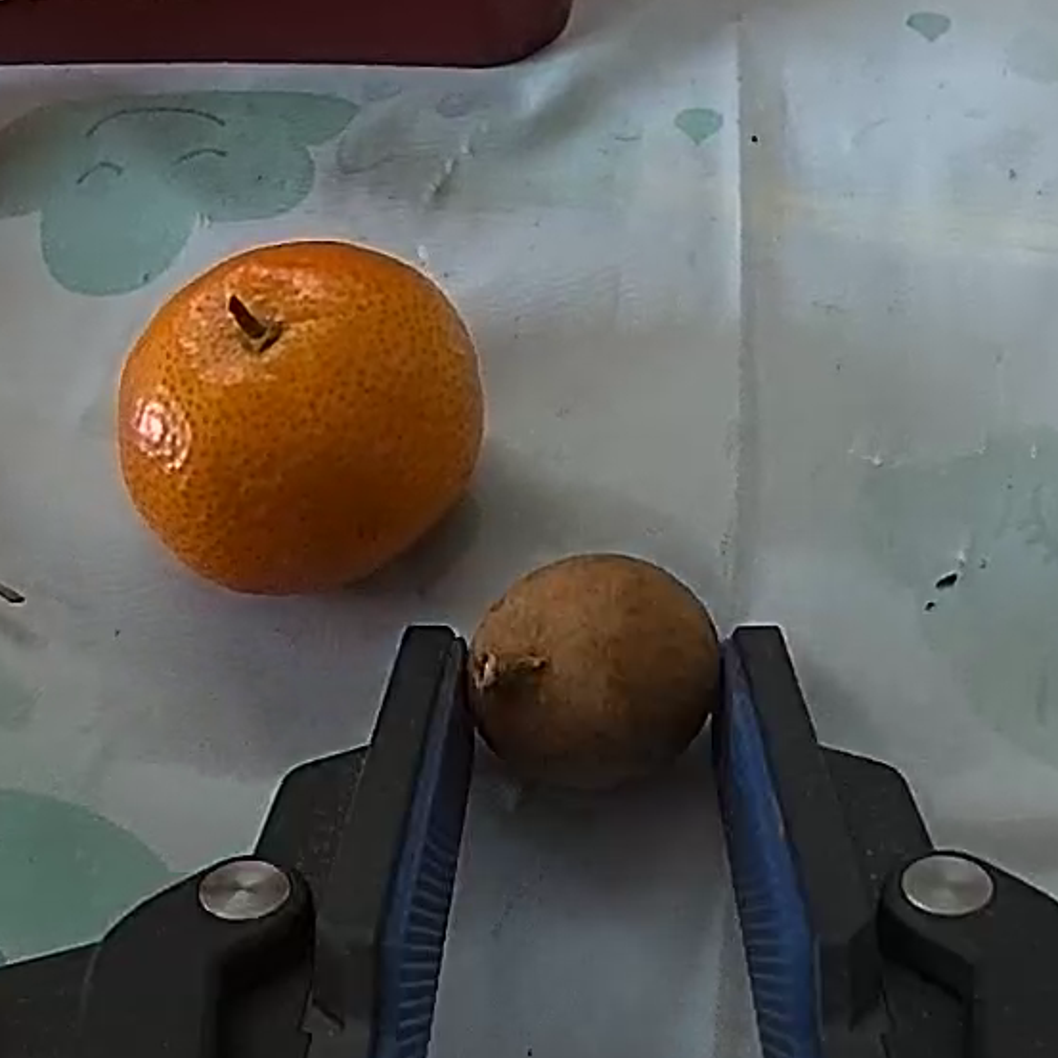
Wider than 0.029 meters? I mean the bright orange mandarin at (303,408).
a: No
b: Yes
b
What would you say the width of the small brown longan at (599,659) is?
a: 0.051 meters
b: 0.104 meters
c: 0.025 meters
c
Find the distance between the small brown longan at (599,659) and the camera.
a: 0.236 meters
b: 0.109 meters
b
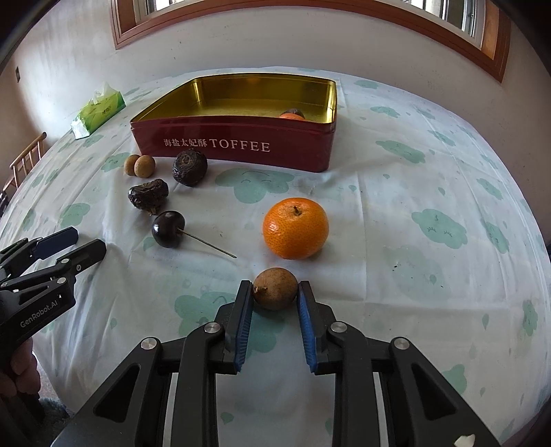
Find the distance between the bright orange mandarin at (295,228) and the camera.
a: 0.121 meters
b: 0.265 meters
a
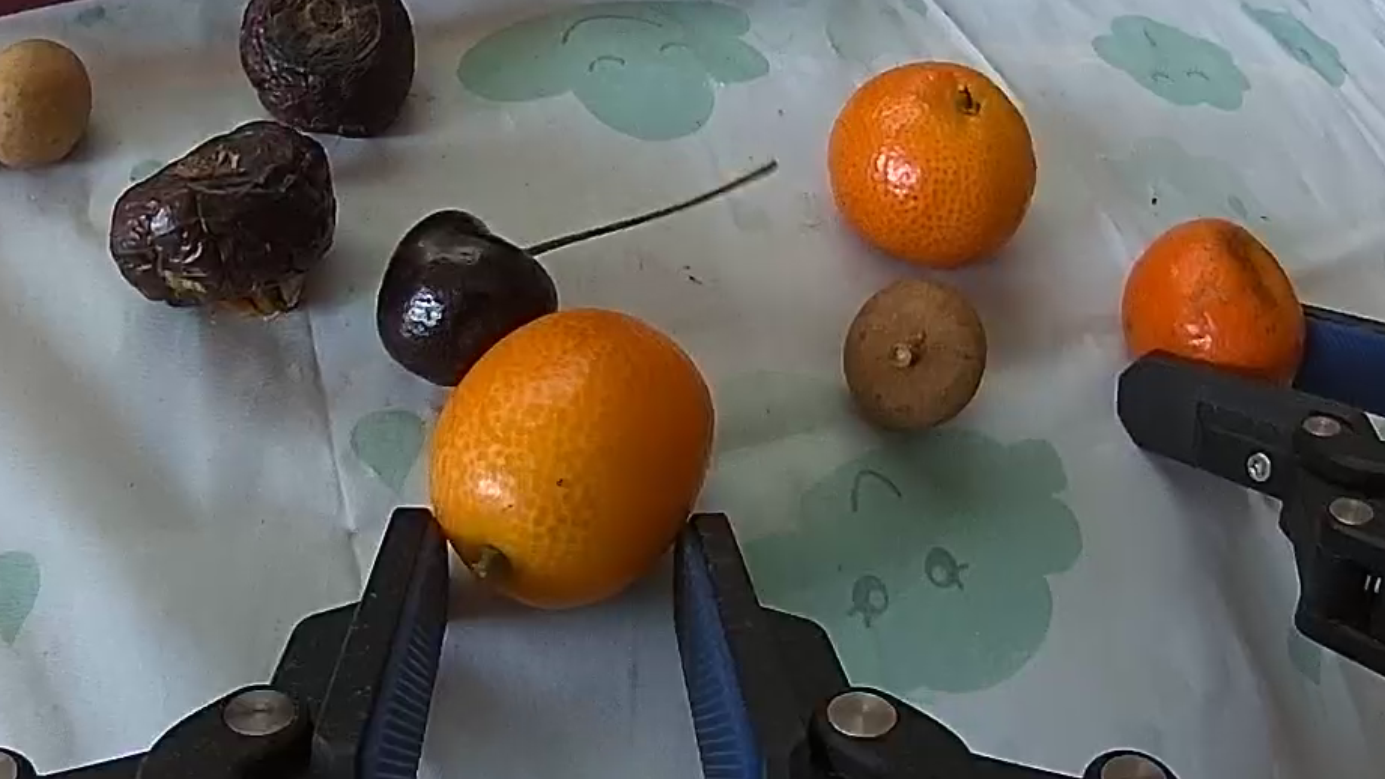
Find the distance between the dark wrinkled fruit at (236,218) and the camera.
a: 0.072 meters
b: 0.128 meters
b
